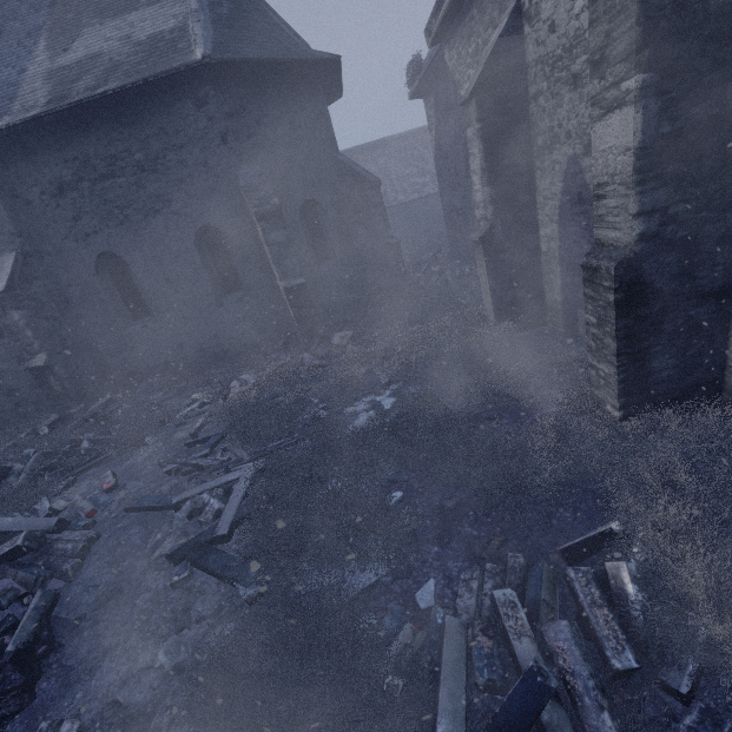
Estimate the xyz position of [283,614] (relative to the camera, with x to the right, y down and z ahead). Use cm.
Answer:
(-77, 231, 349)

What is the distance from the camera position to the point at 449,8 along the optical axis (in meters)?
8.41

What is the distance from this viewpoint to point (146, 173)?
31.6ft

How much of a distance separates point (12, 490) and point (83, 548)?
10.3 feet

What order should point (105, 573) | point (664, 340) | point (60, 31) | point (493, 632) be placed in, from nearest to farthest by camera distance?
point (493, 632), point (664, 340), point (105, 573), point (60, 31)

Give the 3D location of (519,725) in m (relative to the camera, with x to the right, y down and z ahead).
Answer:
(0.92, 2.17, 2.25)

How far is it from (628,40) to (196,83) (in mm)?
9392

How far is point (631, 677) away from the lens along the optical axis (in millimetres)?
2569

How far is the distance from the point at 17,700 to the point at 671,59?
837 centimetres

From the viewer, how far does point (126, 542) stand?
542cm

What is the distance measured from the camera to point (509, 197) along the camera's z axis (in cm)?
752

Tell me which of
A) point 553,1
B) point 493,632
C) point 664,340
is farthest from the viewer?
point 553,1

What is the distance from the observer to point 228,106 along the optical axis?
9.30m

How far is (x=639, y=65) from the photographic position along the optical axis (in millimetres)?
3153

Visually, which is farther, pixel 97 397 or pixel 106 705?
pixel 97 397

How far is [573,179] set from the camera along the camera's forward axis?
6182 millimetres

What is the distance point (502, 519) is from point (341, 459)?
2296mm

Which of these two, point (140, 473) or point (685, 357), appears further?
point (140, 473)

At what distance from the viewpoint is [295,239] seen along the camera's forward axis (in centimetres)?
1091

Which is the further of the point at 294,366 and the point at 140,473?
the point at 294,366

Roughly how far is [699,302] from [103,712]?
7045 millimetres

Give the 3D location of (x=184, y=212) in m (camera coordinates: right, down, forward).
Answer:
(-4.80, -4.04, 10.00)

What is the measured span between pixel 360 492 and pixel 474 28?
389 inches
